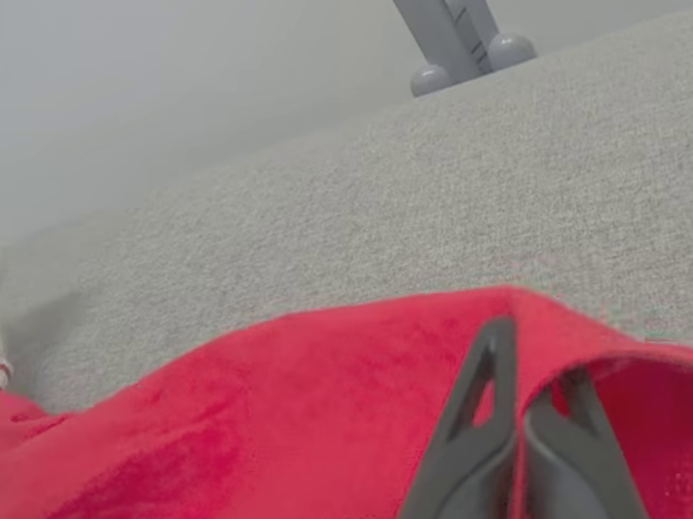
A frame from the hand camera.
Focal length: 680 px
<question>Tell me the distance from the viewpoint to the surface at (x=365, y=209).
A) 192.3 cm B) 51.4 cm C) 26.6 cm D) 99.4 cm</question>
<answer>C) 26.6 cm</answer>
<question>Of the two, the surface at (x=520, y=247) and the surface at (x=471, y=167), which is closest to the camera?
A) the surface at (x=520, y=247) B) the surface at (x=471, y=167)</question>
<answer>A) the surface at (x=520, y=247)</answer>
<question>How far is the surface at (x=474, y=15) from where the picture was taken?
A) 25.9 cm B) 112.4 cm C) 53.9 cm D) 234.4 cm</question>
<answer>C) 53.9 cm</answer>
